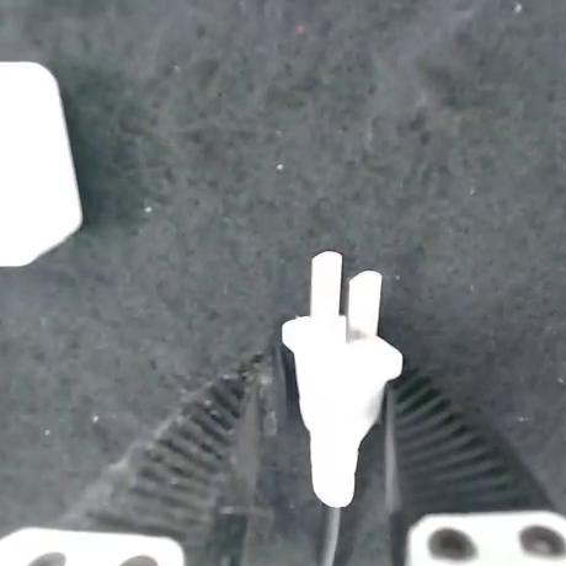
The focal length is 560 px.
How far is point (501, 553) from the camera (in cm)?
7.4
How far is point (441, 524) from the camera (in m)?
0.078
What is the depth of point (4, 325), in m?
0.114
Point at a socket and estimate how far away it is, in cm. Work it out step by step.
Position in the image: (3, 161)
Endpoints: (11, 62), (11, 266)
Apparent size = 266 - 62 = 204 px
True size ~ 3.1 cm
Distance = focal length * true size / apparent size = 560 * 3.1 / 204 = 8.5 cm
